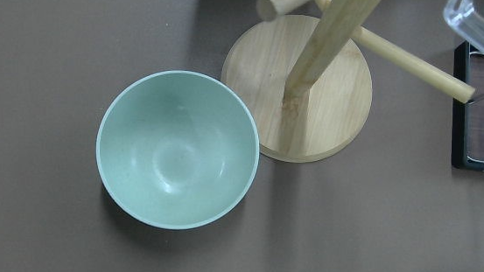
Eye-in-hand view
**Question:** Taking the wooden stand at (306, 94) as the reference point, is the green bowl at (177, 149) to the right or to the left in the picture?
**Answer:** left

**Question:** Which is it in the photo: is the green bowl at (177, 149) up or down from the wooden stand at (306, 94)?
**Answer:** down

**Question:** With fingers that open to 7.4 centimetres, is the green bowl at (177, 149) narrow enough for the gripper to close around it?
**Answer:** no

